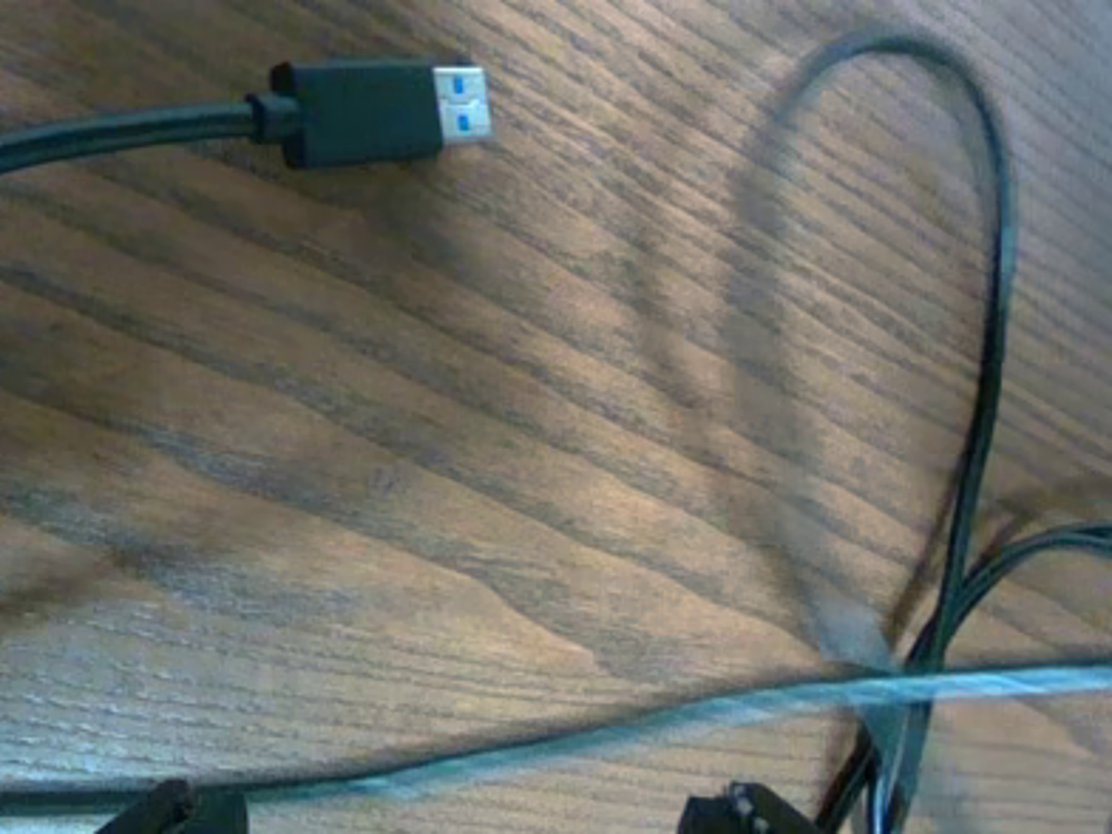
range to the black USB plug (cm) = 15
